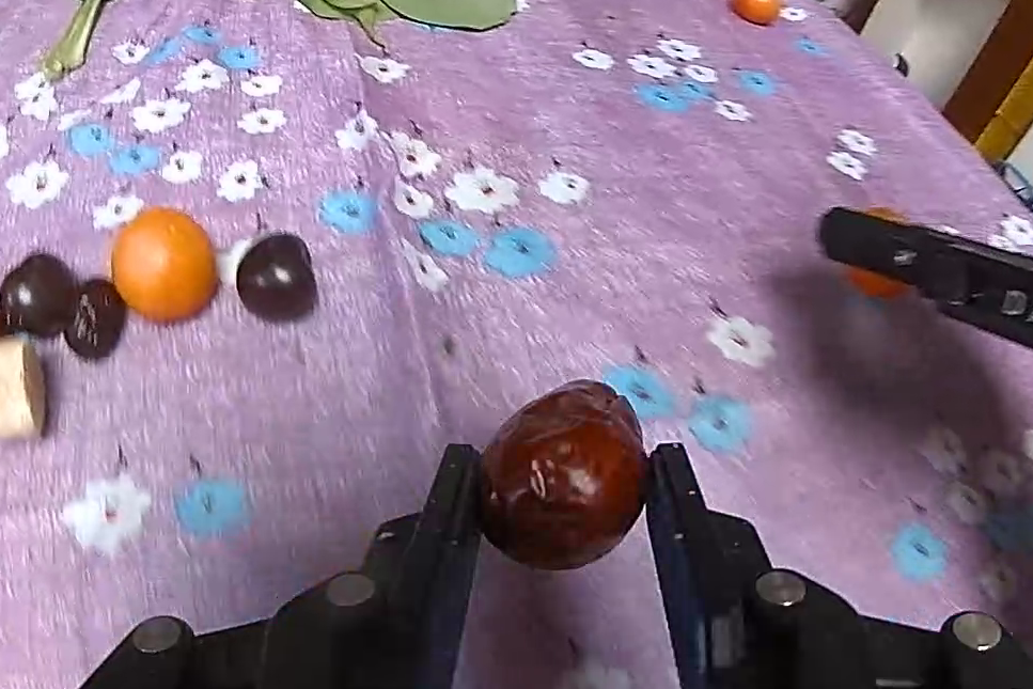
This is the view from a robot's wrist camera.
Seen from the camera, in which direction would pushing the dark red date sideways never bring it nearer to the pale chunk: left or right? right
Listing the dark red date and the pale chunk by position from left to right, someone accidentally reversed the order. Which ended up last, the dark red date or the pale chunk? the pale chunk
